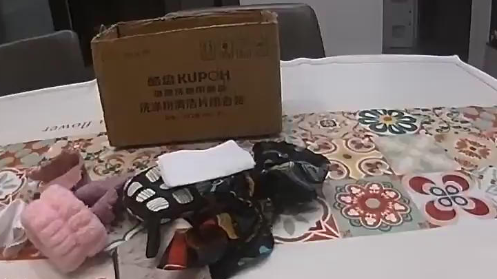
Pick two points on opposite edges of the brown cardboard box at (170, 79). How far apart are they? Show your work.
Actual span: about 22.9 cm
Endpoints: (98, 86), (279, 69)
Span in the image = sqrt((279 - 98)^2 + (86 - 69)^2) = 182 px
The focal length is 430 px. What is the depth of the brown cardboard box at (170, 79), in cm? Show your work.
Depth = focal length * actual span / span in the image = 430 * 22.9 / 182 = 54.1 cm
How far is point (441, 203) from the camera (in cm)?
39.7
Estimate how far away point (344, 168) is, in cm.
47.4
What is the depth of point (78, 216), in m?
0.356
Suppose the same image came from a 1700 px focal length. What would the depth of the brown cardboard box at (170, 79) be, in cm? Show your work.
Depth = focal length * actual span / span in the image = 1700 * 22.9 / 182 = 213.9 cm
